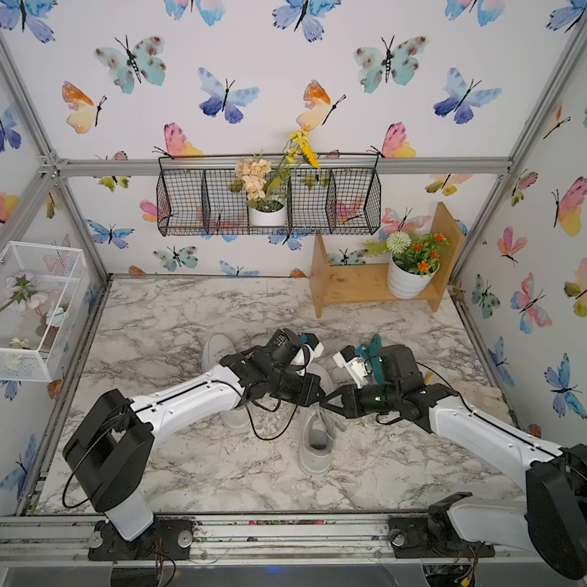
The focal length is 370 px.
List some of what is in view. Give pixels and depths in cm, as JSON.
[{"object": "wooden shelf stand", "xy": [347, 284], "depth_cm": 111.5}, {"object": "white pot orange flowers", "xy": [412, 263], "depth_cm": 102.3}, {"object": "white wire mesh basket", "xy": [35, 319], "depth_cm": 74.4}]
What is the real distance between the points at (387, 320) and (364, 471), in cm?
46.7
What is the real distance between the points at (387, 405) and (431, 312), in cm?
53.5
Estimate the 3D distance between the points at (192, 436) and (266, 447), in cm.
18.2
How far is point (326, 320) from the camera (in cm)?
112.5
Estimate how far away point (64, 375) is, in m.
1.050
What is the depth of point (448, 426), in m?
0.581
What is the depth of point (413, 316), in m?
1.126
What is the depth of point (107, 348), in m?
1.059
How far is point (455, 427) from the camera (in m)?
0.570
